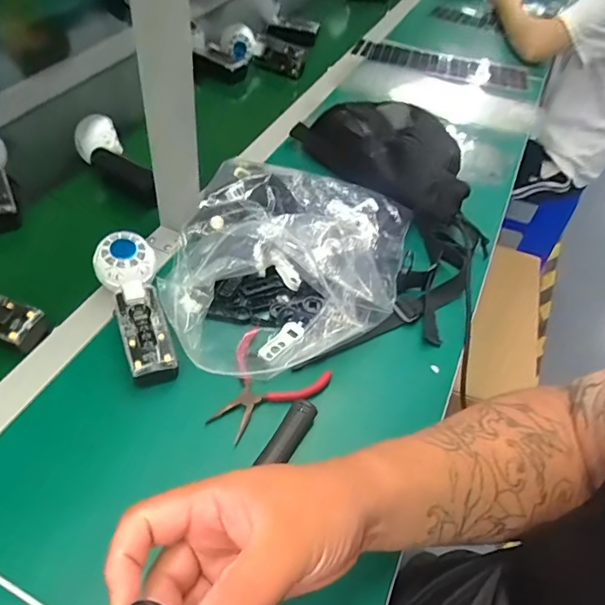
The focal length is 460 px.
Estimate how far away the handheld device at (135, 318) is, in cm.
46.3
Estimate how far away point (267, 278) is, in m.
0.479
